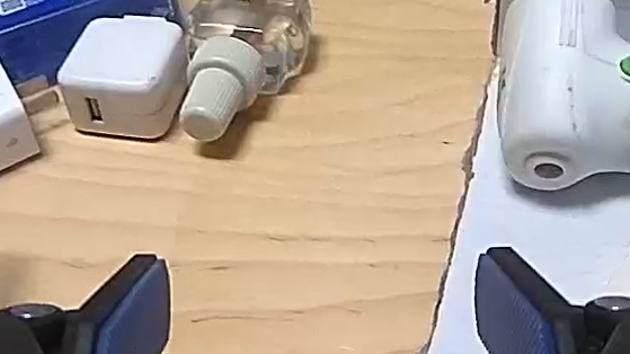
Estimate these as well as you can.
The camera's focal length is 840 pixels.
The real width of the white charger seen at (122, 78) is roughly 4.7 centimeters.
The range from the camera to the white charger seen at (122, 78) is 29.5 centimeters.
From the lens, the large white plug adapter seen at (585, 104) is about 24.8 centimeters away.
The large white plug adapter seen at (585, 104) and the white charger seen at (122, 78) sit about 15.9 centimeters from each other.
